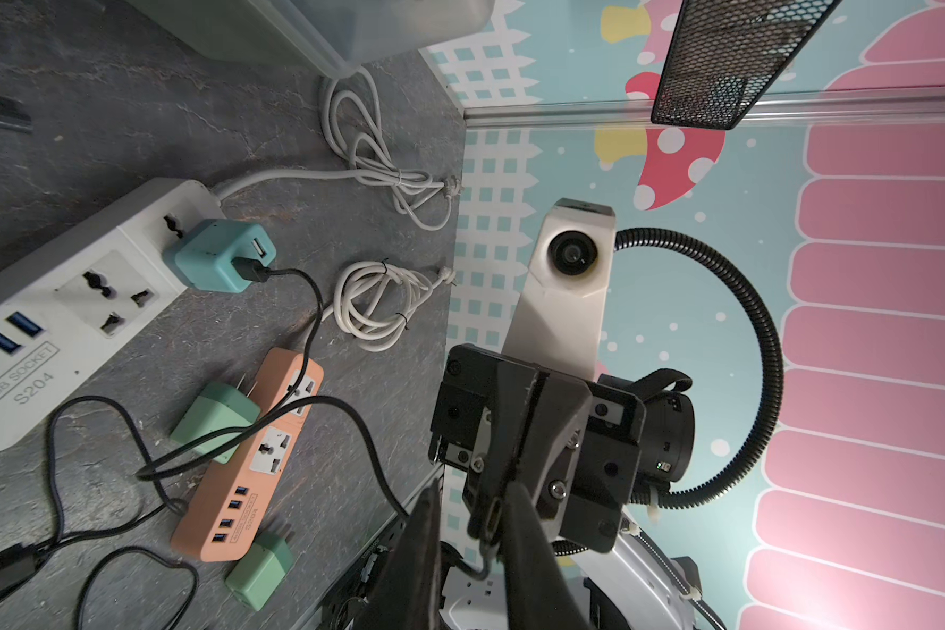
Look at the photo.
The Euclidean distance from the gripper fingertips to the white power strip at (x=58, y=311) is 22.2 centimetres.
The left/right displacement of the teal adapter at (x=200, y=258) relative to the tool tip is 15.5 centimetres left.
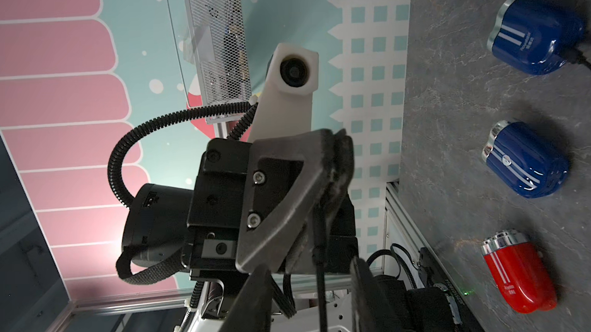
The Euclidean distance from the gripper fingertips to the red shaver at (x=524, y=284) is 27.8 centimetres.
The left/right displacement of the end blue shaver at (x=524, y=160) relative to the tool tip is 20.0 centimetres right.
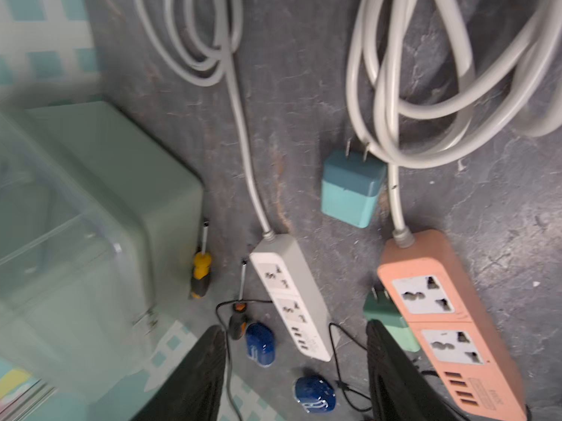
The Euclidean distance from the gripper fingertips to the teal adapter at (x=352, y=178) is 11.6 centimetres.
The left/right displacement of the orange power strip at (x=422, y=274) relative to the tool tip is 9.2 centimetres right.
